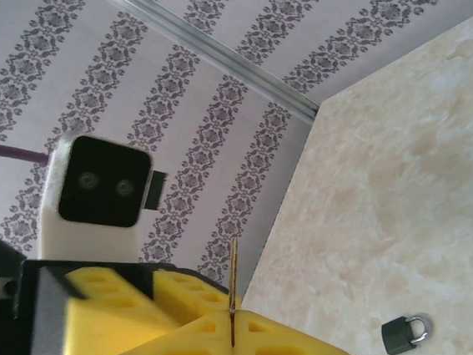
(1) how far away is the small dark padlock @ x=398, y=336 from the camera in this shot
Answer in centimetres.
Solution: I'd say 32.9 cm.
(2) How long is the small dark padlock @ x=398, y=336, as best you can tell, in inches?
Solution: close to 1.9 in
